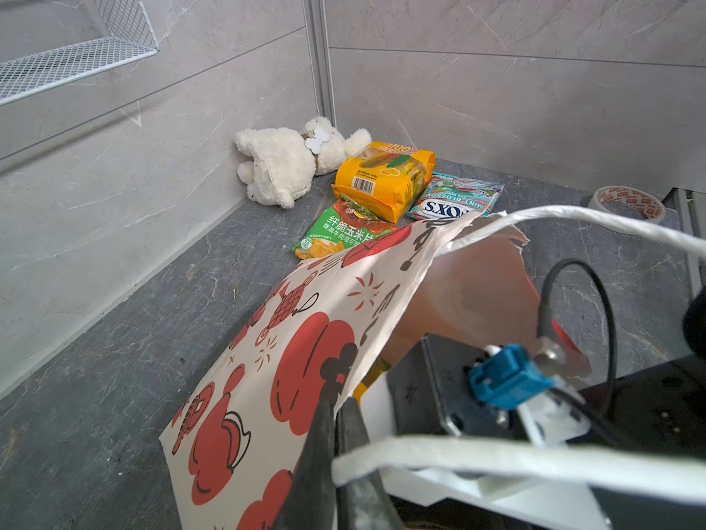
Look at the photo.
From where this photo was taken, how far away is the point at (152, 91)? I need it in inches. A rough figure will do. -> approx. 17 in
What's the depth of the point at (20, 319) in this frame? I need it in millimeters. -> approx. 385 mm
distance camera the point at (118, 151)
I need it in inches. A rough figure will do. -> approx. 16 in
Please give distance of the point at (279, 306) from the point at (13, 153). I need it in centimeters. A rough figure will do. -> approx. 39 cm
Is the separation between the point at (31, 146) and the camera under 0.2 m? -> no
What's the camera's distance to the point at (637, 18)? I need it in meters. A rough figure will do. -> approx. 0.44 m
